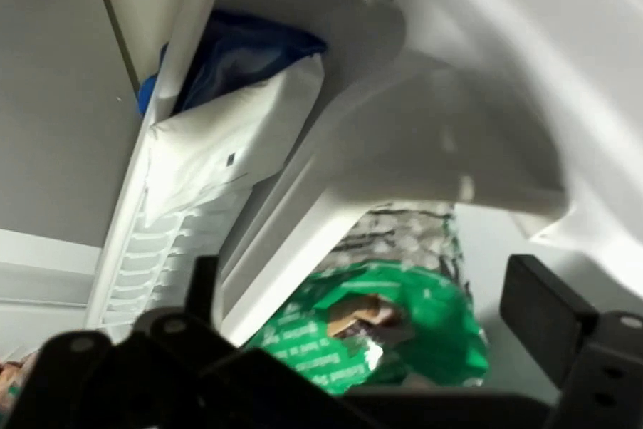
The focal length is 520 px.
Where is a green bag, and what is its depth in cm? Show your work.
Location: (373, 326)
Opposite edges: (256, 333), (473, 318)
Apparent span = sqrt((473 - 256)^2 + (333 - 318)^2) = 218 px
True span ≈ 11.3 cm
Distance = focal length * true span / apparent span = 520 * 11.3 / 218 = 27.0 cm
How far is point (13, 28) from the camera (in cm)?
89.6
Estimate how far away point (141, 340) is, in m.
0.12
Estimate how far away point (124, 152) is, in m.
0.93
